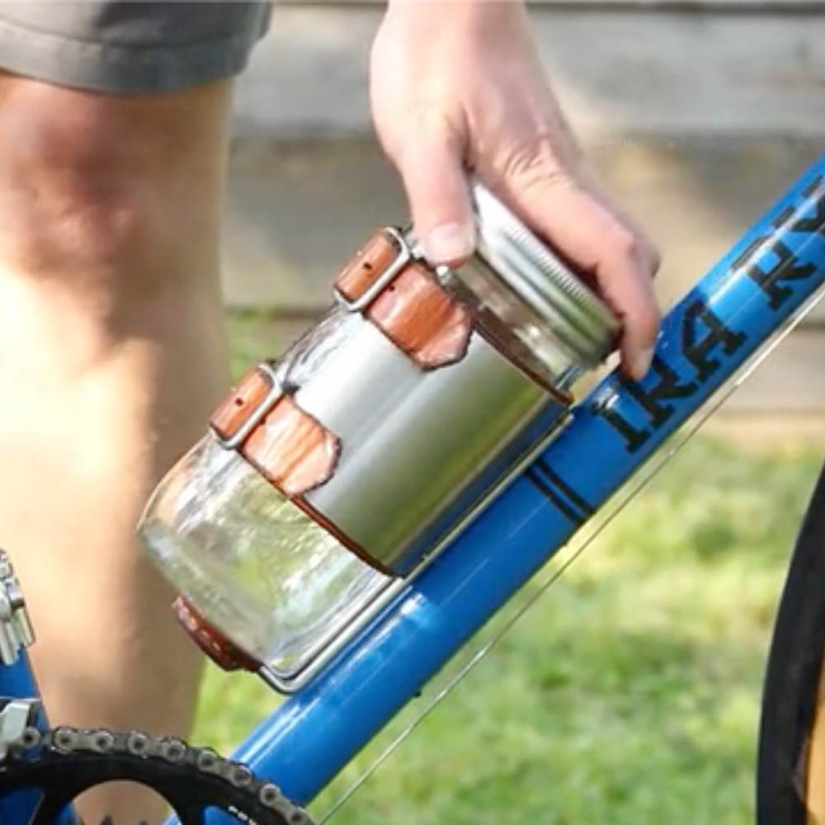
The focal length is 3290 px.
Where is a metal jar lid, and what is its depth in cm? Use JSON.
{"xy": [544, 280], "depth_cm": 122.1}
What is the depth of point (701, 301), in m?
1.27
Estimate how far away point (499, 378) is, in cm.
123.0
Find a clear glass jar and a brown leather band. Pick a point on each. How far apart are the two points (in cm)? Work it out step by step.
Clear glass jar: pixel (376, 437), depth ≈ 123.6 cm
Brown leather band: pixel (407, 304), depth ≈ 123.3 cm
Gap in the image plane ≈ 5.1 cm
Depth gap = 123.6 - 123.3 = 0.3 cm
Total distance = √(gap in the image plane² + depth gap²) = √(5.1² + 0.3²) = 5.1 cm
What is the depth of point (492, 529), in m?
1.28
